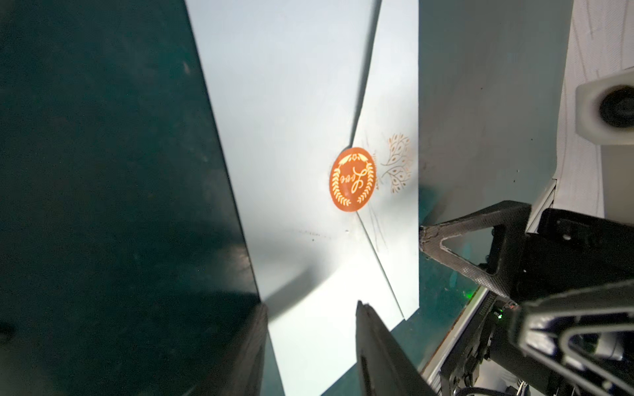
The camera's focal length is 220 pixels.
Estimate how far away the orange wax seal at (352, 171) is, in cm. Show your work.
Actual size ~ 3.0 cm
Endpoints: (351, 211), (353, 147)
Size in pixels = sqrt((353 - 351)**2 + (211 - 147)**2) = 64 px
Distance = focal length * actual size / size in pixels = 220 * 3.0 / 64 = 10.3 cm
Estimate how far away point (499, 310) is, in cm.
27.5
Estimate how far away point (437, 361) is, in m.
0.218
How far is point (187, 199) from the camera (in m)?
0.070
